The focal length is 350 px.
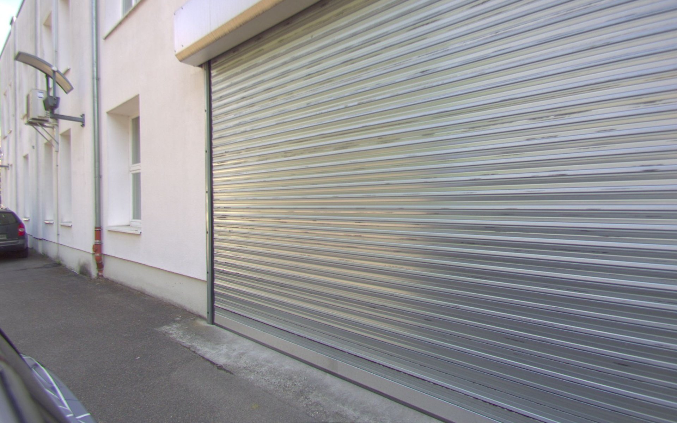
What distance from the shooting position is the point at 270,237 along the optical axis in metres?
3.58

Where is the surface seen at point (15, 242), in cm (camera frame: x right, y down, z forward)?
(-860, 84, 952)

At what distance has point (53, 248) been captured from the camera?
974 cm

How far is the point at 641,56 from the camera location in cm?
169

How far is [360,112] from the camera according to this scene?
282 centimetres

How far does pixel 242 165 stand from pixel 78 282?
5.60m

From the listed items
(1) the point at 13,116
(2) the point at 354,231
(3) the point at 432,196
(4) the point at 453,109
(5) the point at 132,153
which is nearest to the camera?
(4) the point at 453,109

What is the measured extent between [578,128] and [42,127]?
11.6 metres

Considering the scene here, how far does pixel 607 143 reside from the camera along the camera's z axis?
1798 millimetres

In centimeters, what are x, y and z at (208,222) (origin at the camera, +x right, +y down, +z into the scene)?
(-154, 15, 436)

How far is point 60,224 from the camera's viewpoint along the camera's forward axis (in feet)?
29.2

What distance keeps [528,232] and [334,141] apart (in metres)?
1.63

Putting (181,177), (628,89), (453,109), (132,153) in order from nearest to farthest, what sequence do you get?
1. (628,89)
2. (453,109)
3. (181,177)
4. (132,153)

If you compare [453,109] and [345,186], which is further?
[345,186]

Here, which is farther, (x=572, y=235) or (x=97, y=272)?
(x=97, y=272)

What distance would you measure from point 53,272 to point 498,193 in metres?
9.88

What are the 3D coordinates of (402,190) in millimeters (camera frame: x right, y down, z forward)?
(513, -139, 2591)

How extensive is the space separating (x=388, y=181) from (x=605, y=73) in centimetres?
139

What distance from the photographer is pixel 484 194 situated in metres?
2.20

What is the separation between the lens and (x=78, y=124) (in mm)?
7869

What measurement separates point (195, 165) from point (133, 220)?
372 centimetres

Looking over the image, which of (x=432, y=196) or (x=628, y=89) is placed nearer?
(x=628, y=89)

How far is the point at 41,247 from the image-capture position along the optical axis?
10826 millimetres
